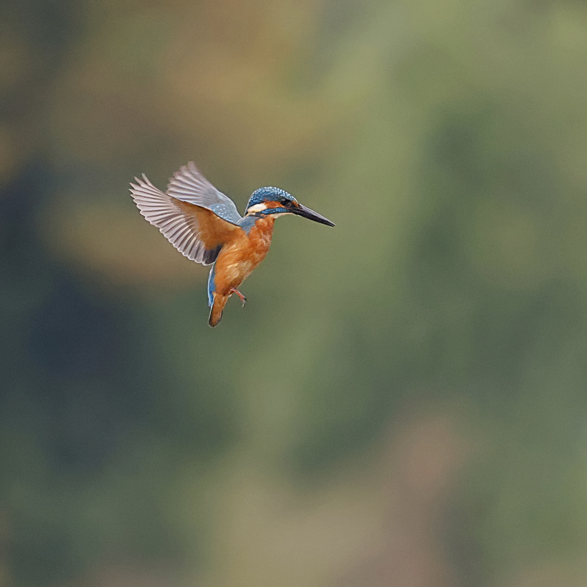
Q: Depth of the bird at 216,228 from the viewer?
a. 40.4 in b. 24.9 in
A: a
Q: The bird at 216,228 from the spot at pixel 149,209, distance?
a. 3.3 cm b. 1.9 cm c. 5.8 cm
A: c
